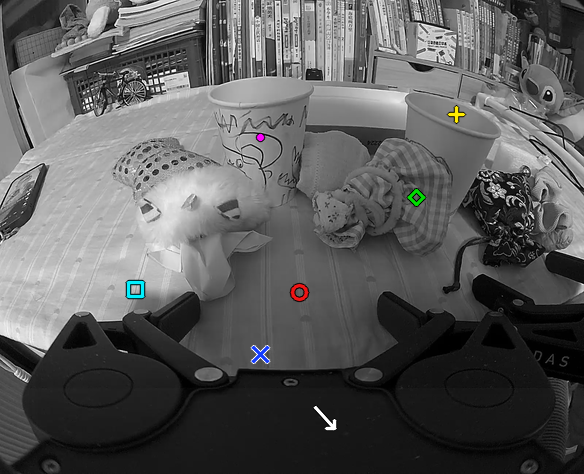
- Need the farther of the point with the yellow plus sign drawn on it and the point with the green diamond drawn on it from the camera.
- the point with the yellow plus sign drawn on it
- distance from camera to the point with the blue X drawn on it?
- 128 mm
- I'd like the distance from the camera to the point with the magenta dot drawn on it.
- 167 mm
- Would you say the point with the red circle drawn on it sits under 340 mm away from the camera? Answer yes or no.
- yes
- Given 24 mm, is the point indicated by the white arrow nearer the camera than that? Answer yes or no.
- no
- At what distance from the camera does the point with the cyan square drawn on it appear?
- 154 mm
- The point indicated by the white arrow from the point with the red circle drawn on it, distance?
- 114 mm
